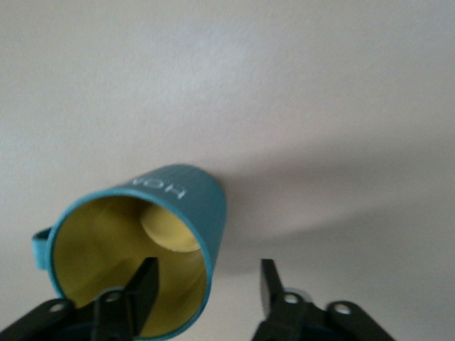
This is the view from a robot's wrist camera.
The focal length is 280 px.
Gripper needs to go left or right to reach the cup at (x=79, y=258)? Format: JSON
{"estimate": "left"}

